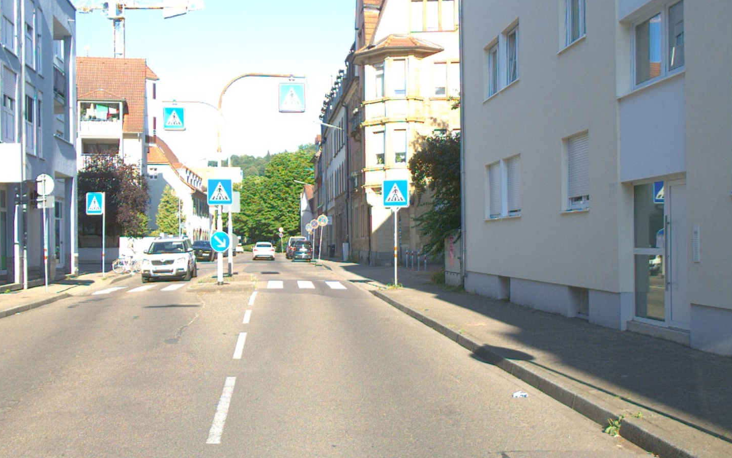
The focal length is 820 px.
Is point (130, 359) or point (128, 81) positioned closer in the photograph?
point (130, 359)

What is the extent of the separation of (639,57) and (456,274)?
486 inches

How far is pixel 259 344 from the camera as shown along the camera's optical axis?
1208 cm

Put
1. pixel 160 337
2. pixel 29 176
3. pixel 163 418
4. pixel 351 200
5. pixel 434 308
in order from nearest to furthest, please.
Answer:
pixel 163 418 < pixel 160 337 < pixel 434 308 < pixel 29 176 < pixel 351 200

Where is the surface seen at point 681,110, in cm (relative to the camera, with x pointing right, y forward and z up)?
(415, 1097, 149)

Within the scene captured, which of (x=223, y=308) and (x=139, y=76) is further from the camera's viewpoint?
(x=139, y=76)

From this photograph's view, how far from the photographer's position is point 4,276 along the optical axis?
2850 cm

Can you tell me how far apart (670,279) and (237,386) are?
254 inches

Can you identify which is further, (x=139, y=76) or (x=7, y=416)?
(x=139, y=76)

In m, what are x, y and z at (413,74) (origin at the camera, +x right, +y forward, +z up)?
(2.42, 42.30, 7.55)

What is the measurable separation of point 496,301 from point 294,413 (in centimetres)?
1227

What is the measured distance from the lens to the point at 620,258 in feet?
42.0

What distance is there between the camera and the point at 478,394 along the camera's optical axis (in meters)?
8.25

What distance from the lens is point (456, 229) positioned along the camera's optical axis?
2401cm

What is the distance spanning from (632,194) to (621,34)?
92.6 inches

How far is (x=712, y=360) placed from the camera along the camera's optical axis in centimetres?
952

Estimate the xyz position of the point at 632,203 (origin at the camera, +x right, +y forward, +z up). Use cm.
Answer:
(410, 1282, 37)

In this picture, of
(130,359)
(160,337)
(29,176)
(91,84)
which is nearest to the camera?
(130,359)

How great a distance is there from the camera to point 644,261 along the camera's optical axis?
12.8 m

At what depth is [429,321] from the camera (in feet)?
50.0

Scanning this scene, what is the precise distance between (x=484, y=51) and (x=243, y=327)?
989cm

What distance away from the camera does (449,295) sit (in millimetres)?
20844

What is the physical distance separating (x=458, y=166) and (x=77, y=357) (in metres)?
14.5
